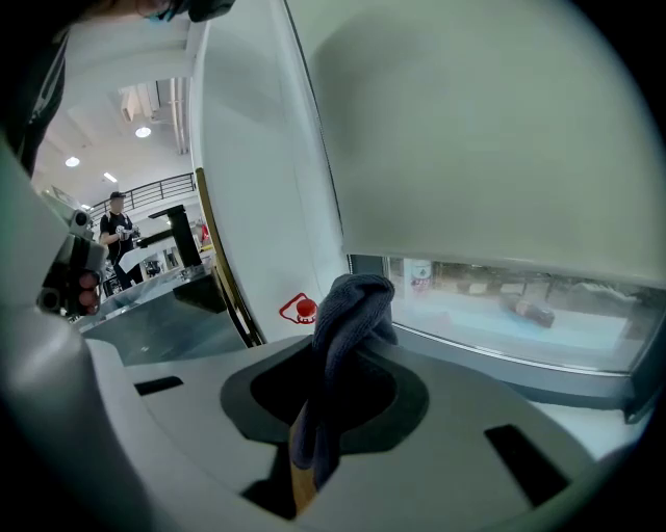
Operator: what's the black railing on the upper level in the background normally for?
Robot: It keeps people from falling off the edge.
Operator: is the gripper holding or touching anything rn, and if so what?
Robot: Yes, it's holding a dark blue-grey cloth.
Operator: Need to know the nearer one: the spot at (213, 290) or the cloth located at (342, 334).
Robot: The cloth located at (342, 334).
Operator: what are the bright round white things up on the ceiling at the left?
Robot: Ceiling lights
